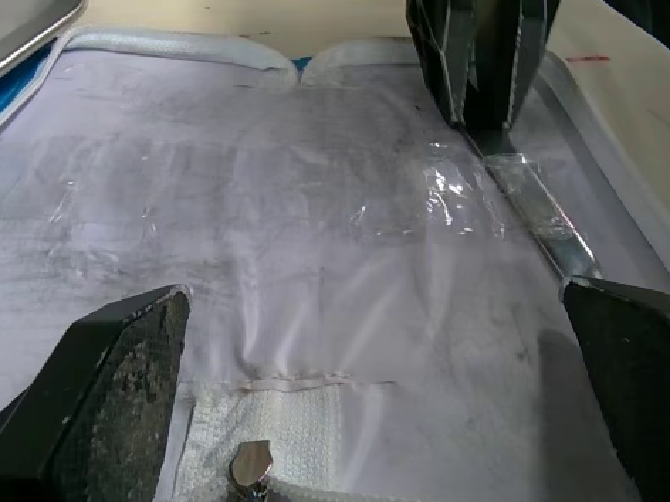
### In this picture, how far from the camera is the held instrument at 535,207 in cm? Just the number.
12.3

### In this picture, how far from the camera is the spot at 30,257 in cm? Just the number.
11.0

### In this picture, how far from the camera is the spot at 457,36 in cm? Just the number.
14.0

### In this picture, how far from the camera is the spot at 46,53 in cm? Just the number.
17.9

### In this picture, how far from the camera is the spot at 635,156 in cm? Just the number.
13.6

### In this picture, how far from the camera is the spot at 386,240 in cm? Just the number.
11.6

